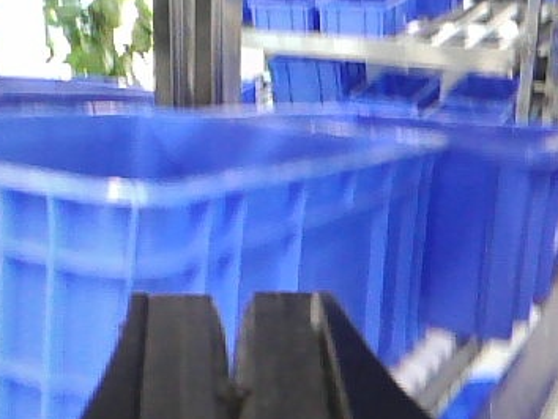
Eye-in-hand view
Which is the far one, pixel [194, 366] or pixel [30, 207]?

Pixel [30, 207].

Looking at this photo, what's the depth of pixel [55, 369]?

~30.1 centimetres.

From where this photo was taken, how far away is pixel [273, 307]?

~11.5 centimetres.

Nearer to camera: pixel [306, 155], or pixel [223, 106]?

Pixel [306, 155].

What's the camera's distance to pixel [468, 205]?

~63.8 centimetres.

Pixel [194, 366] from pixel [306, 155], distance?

~57.8 centimetres.

